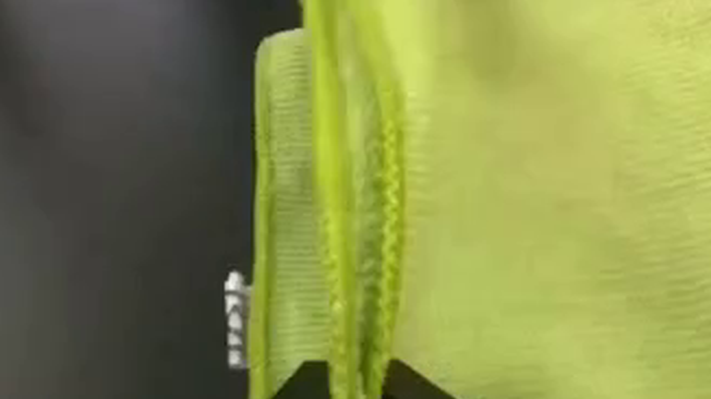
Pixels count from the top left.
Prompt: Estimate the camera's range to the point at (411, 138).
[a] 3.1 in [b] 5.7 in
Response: [b]

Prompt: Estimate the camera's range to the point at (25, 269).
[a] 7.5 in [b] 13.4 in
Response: [a]

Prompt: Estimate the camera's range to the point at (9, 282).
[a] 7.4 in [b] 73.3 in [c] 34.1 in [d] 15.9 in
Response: [a]

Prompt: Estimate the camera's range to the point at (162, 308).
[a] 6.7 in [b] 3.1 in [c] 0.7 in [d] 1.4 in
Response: [a]

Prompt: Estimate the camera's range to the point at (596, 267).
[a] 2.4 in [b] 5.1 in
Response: [b]

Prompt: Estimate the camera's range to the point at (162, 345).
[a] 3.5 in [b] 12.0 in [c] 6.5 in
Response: [c]

